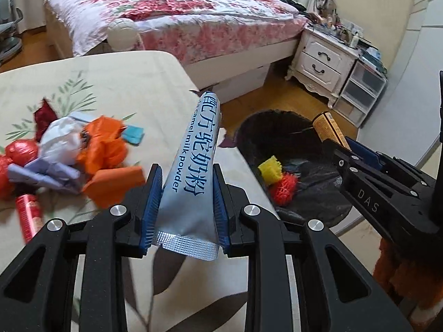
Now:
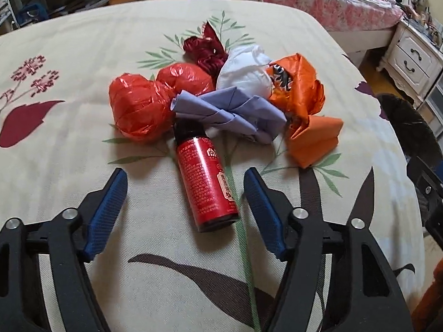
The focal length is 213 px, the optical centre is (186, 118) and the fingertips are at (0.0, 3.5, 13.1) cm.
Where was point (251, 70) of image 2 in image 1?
[56, 141]
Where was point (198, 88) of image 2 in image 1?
[27, 158]
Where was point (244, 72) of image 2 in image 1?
[52, 143]
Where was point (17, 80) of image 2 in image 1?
out of view
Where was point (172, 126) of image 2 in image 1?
[14, 187]
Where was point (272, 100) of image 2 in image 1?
[77, 160]
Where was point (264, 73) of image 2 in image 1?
[70, 140]
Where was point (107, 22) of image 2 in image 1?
out of view
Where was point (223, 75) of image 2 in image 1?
[41, 146]
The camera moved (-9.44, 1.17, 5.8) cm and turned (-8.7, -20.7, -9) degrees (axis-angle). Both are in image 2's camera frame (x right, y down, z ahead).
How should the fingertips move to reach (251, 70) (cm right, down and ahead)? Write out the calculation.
Match in image 1: (56, 141)
Lens distortion: too large to triangulate
Depth by eye ≈ 13.7 cm
Right of the camera ≈ 4.4 cm
Down from the camera ≈ -3.3 cm
Offset = (right, down, depth) - fingertips = (4.4, -3.3, 13.7) - (0.0, 3.5, 13.1) = (4.4, -6.8, 0.6) cm
Is that point where the fingertips would close? no
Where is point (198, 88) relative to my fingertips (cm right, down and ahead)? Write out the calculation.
Match in image 1: (27, 158)
Lens distortion: too large to triangulate
Depth by eye ≈ 14.1 cm
Right of the camera = (x - centre x) * depth / focal length = (198 - 186) * 14.1 / 213 = 0.8 cm
Down from the camera = (y - centre y) * depth / focal length = (88 - 118) * 14.1 / 213 = -2.0 cm
Offset = (right, down, depth) - fingertips = (0.8, -2.0, 14.1) - (0.0, 3.5, 13.1) = (0.8, -5.5, 1.0) cm
Is that point where the fingertips would close? no
